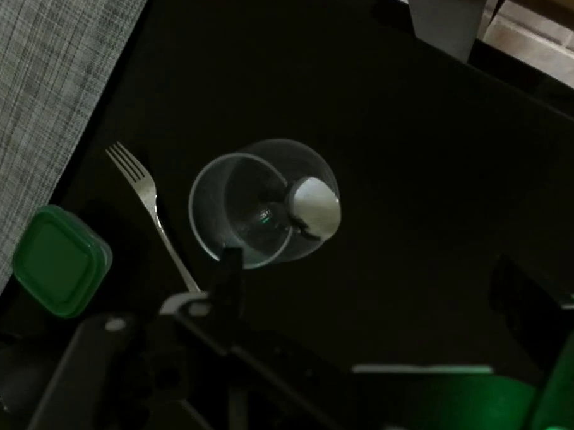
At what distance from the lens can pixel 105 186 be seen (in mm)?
443

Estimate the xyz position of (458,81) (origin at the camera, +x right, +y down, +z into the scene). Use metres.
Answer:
(0.122, -0.096, 0.334)

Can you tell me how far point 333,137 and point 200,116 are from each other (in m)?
0.12

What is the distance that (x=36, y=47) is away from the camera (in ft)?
1.40

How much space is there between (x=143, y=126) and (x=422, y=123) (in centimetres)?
24.5

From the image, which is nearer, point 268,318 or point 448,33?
point 268,318

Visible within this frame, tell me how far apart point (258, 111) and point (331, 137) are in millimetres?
66

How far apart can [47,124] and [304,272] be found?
11.20 inches

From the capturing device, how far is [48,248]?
429 mm

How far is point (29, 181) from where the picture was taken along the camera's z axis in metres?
0.46

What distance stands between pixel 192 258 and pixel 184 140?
10.7 cm

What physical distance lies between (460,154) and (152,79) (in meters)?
0.27

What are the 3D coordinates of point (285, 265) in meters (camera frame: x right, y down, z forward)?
(-0.002, 0.043, 0.393)

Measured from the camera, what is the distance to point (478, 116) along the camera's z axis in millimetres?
332

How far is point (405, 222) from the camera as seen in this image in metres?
0.36

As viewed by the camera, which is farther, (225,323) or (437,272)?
(437,272)

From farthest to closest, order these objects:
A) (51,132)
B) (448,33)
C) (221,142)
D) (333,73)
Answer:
(448,33)
(51,132)
(221,142)
(333,73)

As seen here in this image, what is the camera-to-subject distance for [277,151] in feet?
1.10

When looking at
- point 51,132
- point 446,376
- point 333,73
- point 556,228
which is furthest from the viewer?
point 51,132

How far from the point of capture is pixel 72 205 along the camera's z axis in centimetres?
46.0

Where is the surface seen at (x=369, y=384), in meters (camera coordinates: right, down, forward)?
(0.015, 0.032, 0.086)

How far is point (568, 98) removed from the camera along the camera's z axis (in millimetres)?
917

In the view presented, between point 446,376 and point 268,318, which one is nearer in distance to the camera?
point 446,376
